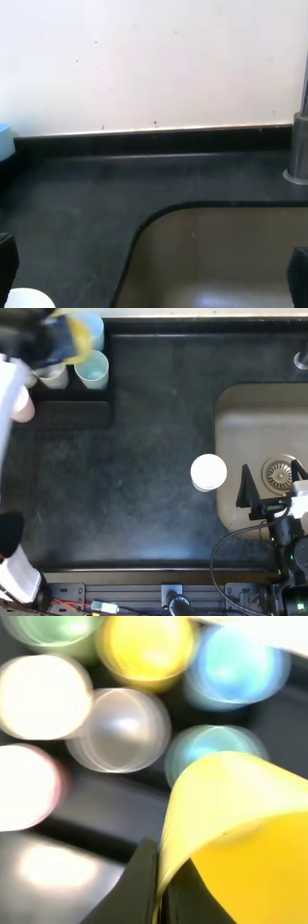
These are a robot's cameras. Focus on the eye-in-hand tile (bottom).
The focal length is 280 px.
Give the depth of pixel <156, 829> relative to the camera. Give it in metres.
About 0.328 m.

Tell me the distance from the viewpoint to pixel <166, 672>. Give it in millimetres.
About 263 mm.

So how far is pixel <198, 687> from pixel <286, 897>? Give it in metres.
About 0.198 m.

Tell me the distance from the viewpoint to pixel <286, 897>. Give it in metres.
About 0.132 m.

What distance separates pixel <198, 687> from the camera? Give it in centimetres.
About 27.0 cm.

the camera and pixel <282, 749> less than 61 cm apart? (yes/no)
Yes.

